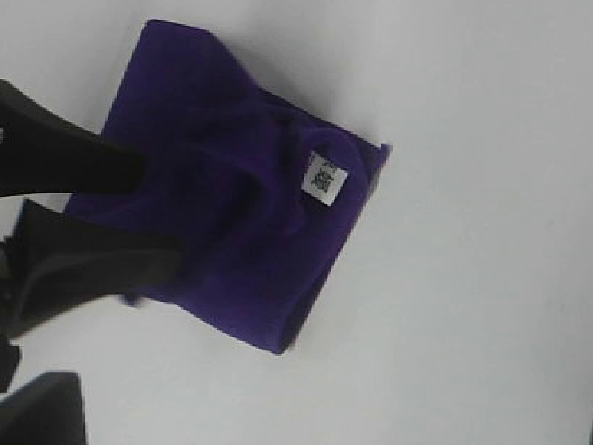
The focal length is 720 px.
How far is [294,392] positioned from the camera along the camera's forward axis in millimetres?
383

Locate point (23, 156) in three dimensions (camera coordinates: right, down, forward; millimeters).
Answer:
(-126, -31, 343)

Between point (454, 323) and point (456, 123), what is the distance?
0.104m

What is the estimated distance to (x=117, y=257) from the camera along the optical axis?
1.023 ft

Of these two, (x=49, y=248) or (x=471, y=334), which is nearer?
(x=49, y=248)

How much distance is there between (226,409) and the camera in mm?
392

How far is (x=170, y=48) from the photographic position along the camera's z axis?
1.345 feet

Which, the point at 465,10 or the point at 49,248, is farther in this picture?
the point at 465,10

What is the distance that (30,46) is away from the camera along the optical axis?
45.4 cm

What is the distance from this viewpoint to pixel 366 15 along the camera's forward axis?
1.294ft

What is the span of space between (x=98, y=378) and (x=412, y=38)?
25.8 centimetres

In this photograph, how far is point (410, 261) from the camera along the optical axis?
373mm

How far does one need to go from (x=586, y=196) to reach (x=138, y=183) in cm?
23.4

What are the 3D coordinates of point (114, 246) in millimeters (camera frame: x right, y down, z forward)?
(-77, 10, 311)

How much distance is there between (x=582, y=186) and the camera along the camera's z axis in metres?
0.353

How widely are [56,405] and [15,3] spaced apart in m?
0.409

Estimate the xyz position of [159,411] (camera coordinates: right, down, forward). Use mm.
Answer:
(-76, 105, 404)

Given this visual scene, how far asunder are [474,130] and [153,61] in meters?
0.183

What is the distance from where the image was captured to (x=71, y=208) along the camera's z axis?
41.7cm

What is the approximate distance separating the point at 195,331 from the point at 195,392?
33 mm
